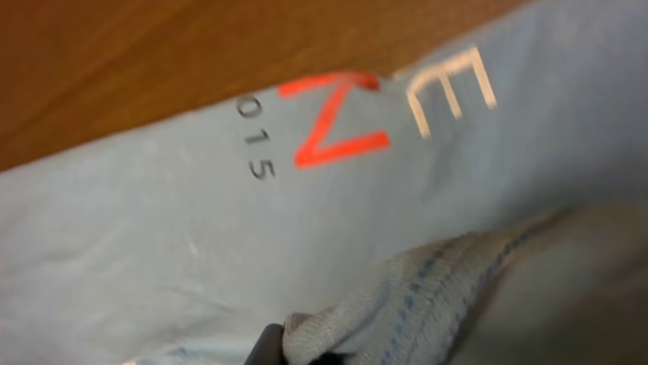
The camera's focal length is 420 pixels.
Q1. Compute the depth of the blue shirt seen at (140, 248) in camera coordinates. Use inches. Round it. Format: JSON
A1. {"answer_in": 10}

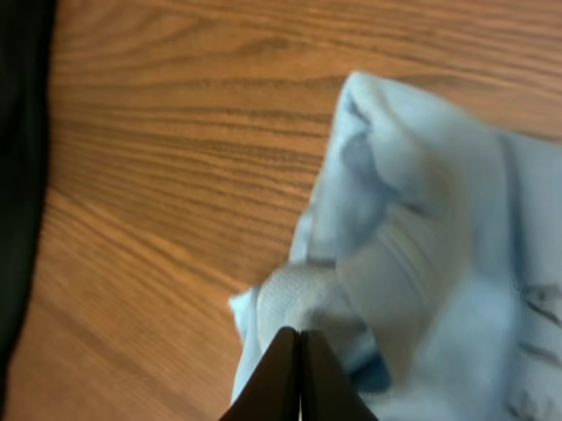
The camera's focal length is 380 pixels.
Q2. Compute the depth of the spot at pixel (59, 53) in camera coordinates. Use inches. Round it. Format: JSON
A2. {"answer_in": 10}

